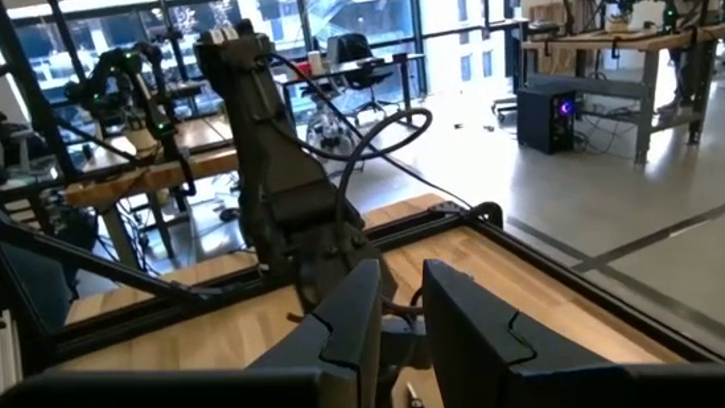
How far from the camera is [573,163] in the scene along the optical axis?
3.219 m

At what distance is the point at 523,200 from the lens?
2.784 meters

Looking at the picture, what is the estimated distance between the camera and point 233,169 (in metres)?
1.652

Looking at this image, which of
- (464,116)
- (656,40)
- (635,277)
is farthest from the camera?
(464,116)

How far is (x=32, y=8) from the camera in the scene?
10.799 feet

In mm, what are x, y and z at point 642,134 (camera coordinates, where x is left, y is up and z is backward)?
(-1999, 500, -3030)

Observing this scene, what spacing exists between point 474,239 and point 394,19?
4601 mm

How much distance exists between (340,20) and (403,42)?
778 millimetres

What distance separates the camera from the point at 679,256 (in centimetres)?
199.6

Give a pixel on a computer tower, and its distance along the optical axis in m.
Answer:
(553, 116), 3.357 m

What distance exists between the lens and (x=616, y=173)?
9.715 feet

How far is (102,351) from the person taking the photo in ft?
2.085

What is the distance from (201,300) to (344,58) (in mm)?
4329

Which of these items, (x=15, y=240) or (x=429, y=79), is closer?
(x=15, y=240)

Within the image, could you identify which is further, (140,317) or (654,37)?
(654,37)

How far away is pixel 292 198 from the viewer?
394 mm

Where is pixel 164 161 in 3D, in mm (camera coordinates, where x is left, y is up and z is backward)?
(730, 156, -1591)

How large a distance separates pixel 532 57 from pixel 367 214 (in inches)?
137.80
